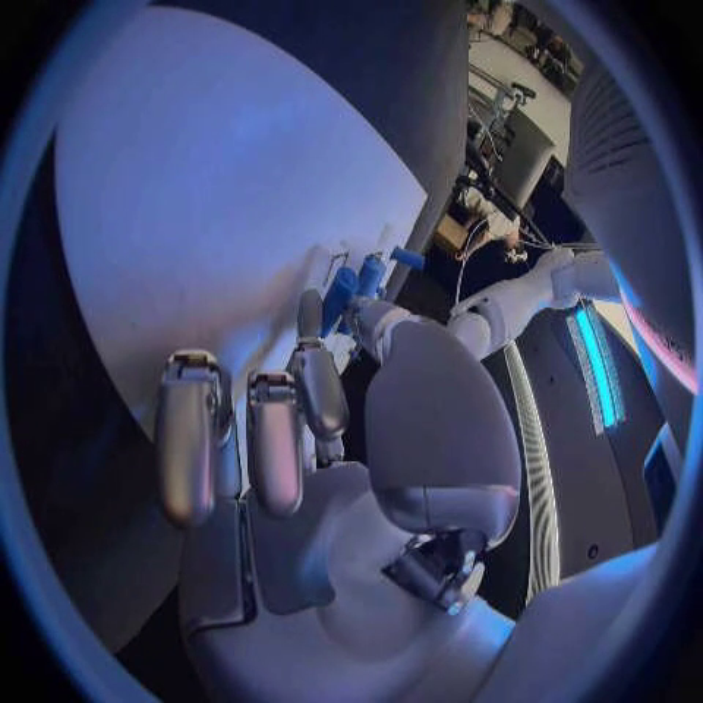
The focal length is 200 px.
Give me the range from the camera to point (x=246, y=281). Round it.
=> 8 cm
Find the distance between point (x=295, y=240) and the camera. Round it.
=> 10 cm
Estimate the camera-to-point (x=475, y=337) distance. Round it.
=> 33 cm
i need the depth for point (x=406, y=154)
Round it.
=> 15 cm
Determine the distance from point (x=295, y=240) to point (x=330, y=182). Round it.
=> 3 cm
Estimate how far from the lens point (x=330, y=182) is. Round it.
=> 9 cm
